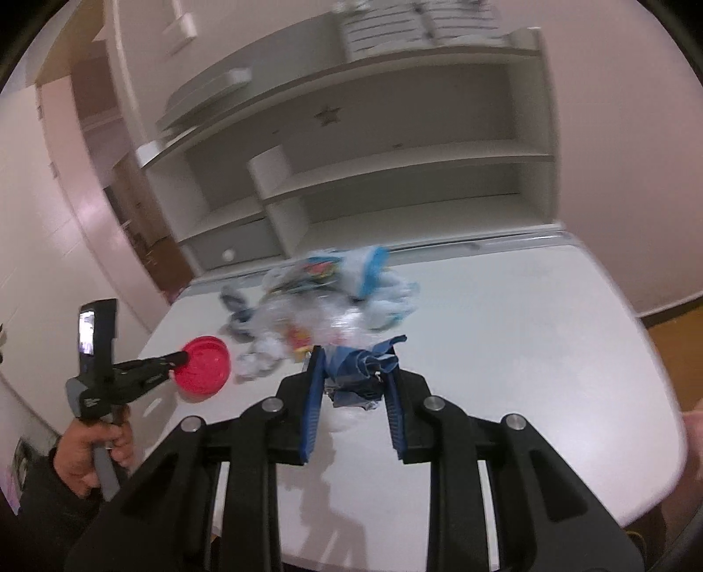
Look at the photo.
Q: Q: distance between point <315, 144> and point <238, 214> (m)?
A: 0.209 m
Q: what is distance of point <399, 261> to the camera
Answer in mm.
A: 399 mm
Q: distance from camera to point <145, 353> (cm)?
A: 39.0 cm
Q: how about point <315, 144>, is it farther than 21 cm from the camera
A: Yes
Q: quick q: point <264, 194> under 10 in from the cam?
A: No
